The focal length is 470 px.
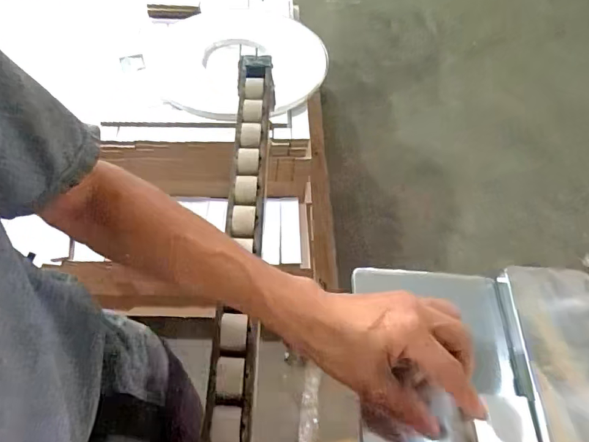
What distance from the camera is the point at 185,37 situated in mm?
1227

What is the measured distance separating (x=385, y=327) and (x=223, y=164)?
810 mm

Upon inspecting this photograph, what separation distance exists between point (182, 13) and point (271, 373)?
3.443 feet

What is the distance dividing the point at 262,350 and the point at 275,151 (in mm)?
620

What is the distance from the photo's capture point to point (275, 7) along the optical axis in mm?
1368

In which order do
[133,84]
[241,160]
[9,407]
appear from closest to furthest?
[9,407]
[241,160]
[133,84]

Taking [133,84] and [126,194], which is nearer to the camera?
[126,194]

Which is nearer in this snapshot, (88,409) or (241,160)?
(88,409)

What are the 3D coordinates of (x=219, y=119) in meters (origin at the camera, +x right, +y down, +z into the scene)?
(-0.173, -0.232, 1.045)

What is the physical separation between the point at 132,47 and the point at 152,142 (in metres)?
0.380

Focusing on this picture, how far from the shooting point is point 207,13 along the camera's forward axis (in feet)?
4.143

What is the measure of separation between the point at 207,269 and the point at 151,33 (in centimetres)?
107.7

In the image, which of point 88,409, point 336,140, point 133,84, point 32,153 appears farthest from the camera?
point 336,140

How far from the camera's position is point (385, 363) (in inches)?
13.94

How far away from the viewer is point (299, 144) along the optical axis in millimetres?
1077

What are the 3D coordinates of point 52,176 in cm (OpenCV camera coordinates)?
(-16.8, -3.1, 30.9)

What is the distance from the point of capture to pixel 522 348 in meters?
0.445

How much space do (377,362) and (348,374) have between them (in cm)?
2.4

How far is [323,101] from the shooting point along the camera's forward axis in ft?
4.858

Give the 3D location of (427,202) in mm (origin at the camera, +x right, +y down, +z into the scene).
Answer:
(454, -68, 1688)

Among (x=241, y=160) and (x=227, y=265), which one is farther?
(x=241, y=160)

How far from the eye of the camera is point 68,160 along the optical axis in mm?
317

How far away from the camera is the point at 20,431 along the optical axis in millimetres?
248
